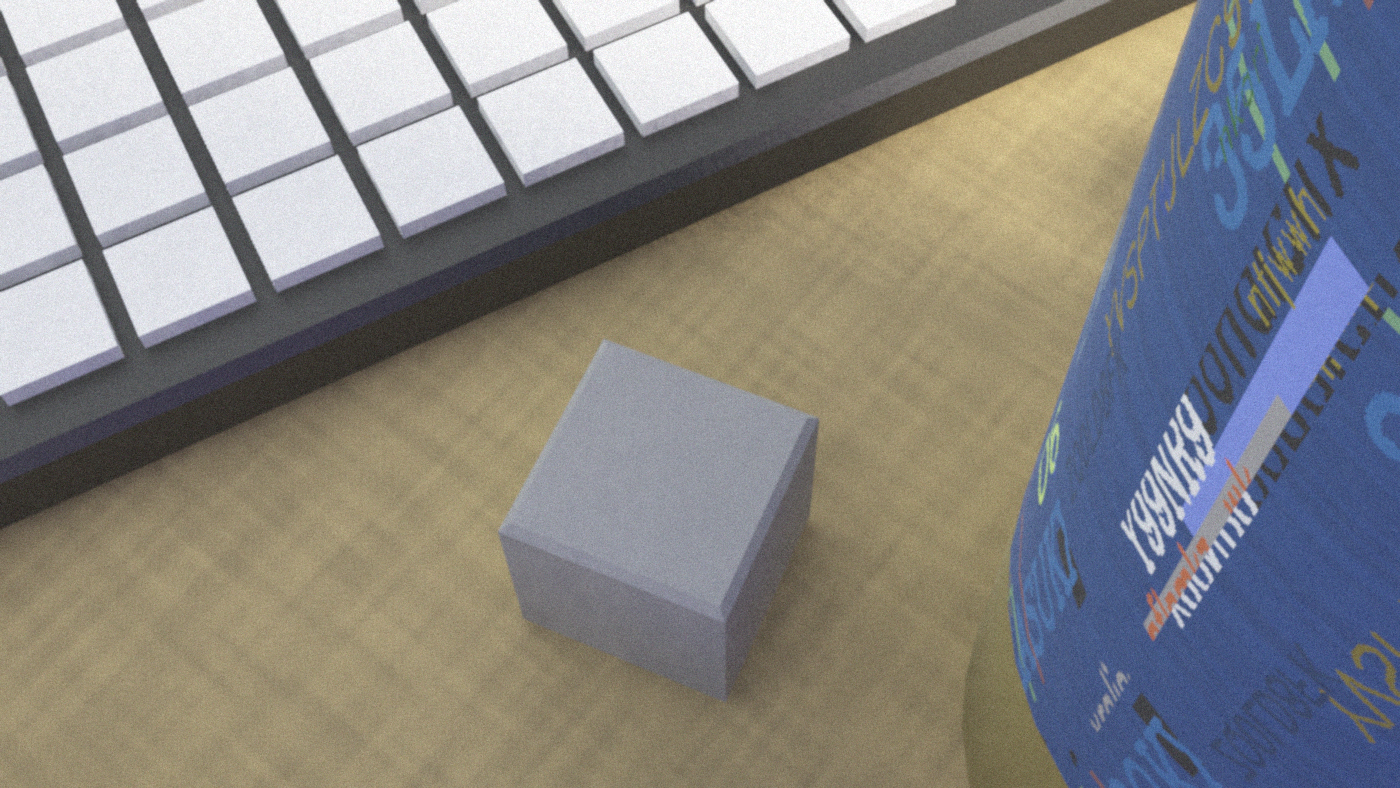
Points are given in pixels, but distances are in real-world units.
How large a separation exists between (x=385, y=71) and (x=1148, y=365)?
0.508 feet

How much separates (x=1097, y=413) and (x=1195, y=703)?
24 millimetres

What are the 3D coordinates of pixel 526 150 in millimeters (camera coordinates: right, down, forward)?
(-25, -35, 231)

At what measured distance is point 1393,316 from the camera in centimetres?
8.4

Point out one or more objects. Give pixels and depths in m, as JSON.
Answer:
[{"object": "cube", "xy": [661, 517], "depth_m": 0.188}]

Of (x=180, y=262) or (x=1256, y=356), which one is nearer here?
(x=1256, y=356)

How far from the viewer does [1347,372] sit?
89 millimetres

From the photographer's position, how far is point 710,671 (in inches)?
7.81

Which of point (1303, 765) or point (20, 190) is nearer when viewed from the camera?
point (1303, 765)

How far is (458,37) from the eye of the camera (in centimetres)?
24.2

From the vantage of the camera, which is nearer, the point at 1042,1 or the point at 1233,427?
the point at 1233,427

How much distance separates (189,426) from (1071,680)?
0.129 m

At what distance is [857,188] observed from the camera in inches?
9.77

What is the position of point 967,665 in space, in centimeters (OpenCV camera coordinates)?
(3.5, 3.5, 20.9)

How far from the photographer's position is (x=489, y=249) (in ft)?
0.743

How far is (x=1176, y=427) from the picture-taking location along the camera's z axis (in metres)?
0.111

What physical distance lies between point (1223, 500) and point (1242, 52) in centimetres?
3.1

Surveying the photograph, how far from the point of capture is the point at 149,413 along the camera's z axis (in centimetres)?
21.6
